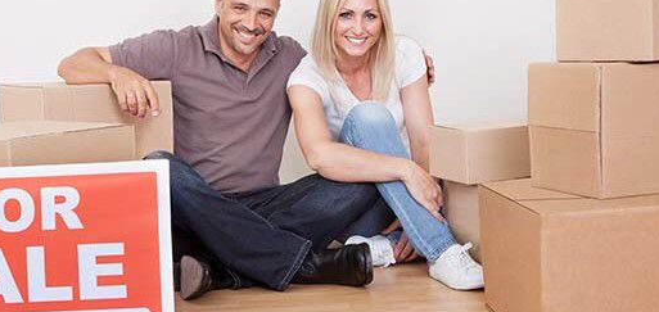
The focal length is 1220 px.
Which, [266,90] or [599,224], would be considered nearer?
[599,224]

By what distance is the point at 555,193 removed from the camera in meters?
2.02

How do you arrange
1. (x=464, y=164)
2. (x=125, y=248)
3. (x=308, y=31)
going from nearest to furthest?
(x=125, y=248) < (x=464, y=164) < (x=308, y=31)

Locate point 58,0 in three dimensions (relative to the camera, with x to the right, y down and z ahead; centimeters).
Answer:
(-76, -44, 340)

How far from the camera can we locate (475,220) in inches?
97.6

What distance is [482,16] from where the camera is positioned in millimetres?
3424

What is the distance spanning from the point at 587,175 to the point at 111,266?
76 cm

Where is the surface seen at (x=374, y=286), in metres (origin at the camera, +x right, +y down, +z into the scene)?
(0.09, 0.26, 2.43)

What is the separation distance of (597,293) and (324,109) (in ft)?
3.00

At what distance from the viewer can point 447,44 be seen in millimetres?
3428

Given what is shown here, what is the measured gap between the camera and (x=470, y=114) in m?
3.49

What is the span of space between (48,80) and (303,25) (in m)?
0.74

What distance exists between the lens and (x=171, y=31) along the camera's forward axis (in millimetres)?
2652

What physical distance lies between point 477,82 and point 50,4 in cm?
122

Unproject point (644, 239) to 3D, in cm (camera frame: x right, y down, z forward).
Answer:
(48, 13, 186)

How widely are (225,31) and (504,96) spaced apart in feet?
3.70

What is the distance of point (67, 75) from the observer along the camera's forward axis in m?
2.51

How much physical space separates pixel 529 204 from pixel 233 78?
36.0 inches

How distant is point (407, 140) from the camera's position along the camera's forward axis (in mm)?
2713

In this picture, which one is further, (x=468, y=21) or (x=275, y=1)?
(x=468, y=21)

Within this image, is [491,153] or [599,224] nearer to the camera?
[599,224]

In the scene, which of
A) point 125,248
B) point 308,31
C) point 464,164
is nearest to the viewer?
point 125,248

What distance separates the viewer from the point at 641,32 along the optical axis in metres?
1.89
